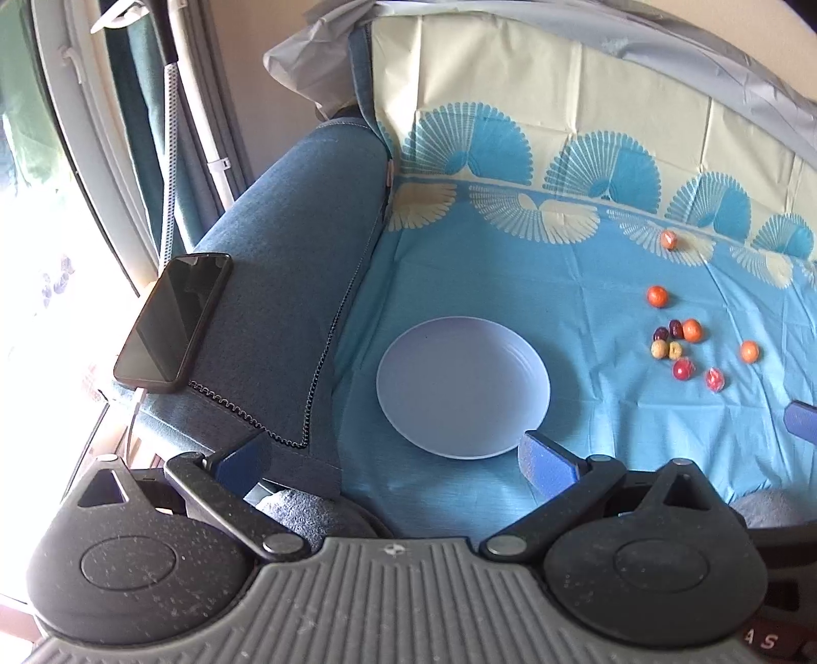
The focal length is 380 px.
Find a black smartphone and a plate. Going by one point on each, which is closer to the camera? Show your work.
Black smartphone: pixel (157, 356), depth ≈ 26.8 cm
Plate: pixel (463, 386), depth ≈ 42.7 cm
Compare the depths: 26.8 < 42.7
Closer to the camera: black smartphone
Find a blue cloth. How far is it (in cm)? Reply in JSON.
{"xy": [574, 301], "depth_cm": 52.4}
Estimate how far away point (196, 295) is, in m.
0.313
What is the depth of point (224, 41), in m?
0.679
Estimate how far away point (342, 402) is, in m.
0.412
